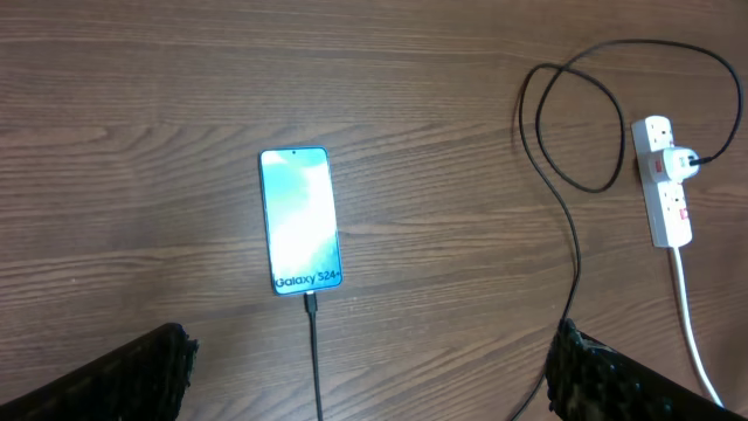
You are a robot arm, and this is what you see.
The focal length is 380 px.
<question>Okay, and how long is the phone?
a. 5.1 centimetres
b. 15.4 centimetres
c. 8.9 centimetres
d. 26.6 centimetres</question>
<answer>b</answer>
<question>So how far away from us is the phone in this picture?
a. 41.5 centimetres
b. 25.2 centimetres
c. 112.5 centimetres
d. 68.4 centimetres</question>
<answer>a</answer>
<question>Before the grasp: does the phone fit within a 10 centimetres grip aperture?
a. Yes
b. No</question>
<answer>a</answer>
